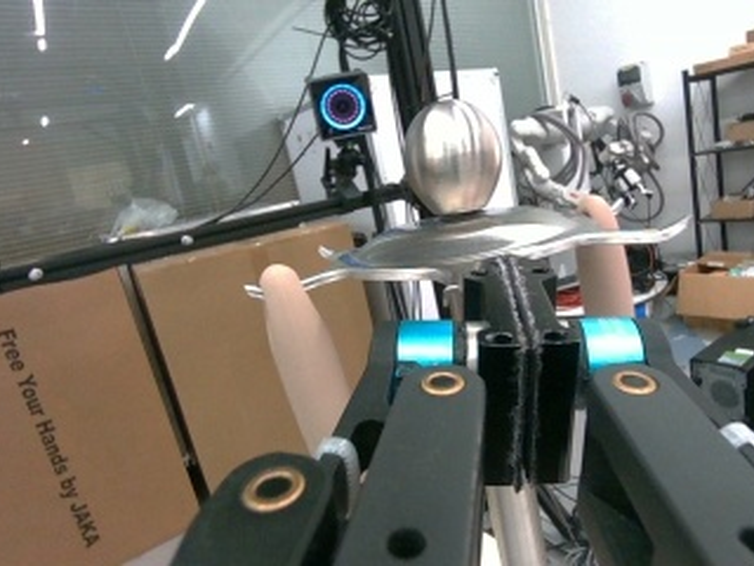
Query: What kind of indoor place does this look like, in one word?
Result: Lab
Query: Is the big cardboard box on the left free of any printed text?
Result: No, it has printing.
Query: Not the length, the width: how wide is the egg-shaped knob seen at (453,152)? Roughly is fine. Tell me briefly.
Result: Best guess: 3cm.
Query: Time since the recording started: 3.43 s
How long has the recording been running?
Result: The recording has been running for 3.43 s.
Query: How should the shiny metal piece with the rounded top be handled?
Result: Grip it gently and steadily so its smooth metal surface doesn't slip or get scratched.
